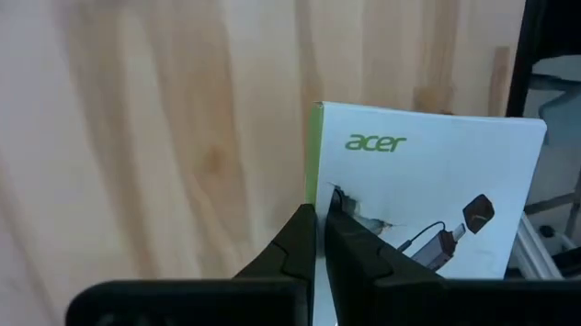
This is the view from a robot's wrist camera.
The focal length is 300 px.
Quick one: depth of the white Acer box at pixel (428, 190) (cm)? If it isn't there, say "missing". roughly 11.1 centimeters
camera to the spot at (205, 121) distance pls
Answer in cm. roughly 20.8 centimeters
